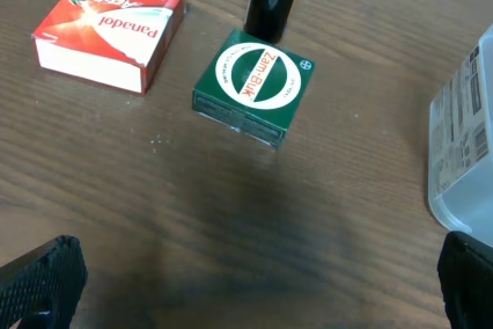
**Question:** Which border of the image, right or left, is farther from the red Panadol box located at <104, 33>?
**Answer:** Right

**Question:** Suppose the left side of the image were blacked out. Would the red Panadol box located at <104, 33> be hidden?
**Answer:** Yes

